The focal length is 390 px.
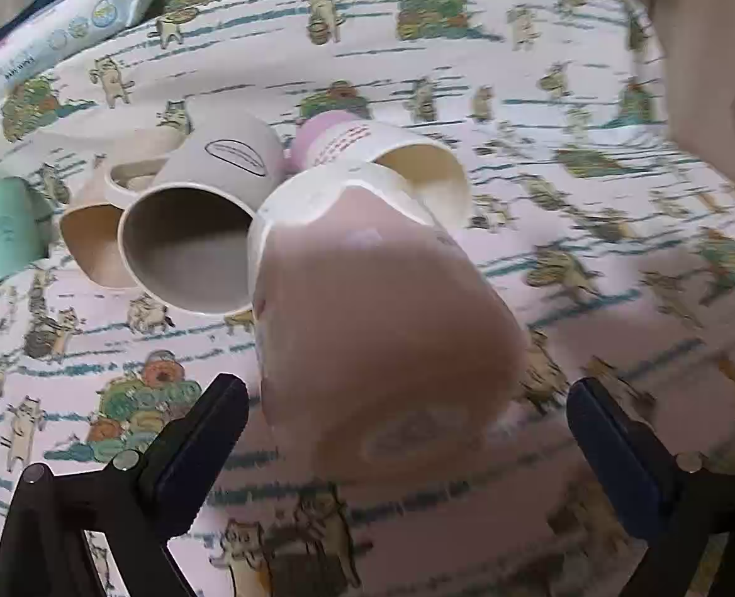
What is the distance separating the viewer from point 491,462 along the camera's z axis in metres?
0.138

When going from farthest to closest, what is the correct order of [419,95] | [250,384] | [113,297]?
[419,95] → [113,297] → [250,384]

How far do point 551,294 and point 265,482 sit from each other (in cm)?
16.8

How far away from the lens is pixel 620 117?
14.60 inches

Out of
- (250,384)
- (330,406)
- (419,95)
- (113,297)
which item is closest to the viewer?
(330,406)

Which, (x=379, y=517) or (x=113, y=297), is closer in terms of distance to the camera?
(x=379, y=517)

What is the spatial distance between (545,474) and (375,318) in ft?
0.331

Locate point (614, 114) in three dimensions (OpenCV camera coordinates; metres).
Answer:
(0.304, -0.226, 0.368)

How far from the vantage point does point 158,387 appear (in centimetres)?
17.5

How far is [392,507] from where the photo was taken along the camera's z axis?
0.430 feet

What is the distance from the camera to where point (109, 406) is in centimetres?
16.7

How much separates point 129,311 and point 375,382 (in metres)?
0.194

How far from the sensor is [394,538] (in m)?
0.123

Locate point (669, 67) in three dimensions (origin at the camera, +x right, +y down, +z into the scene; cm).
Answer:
(36.8, -28.0, 30.1)

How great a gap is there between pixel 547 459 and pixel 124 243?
21.5 cm

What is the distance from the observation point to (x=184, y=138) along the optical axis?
0.241 metres

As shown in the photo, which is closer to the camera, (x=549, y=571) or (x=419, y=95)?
(x=549, y=571)

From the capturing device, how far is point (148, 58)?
0.241 meters

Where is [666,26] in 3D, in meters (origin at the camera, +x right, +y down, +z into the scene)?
(0.359, -0.328, 0.273)

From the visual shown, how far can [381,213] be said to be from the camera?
0.115 meters

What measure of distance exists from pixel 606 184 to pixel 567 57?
180 mm

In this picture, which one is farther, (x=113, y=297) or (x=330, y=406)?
(x=113, y=297)

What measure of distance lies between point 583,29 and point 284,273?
43.3 centimetres
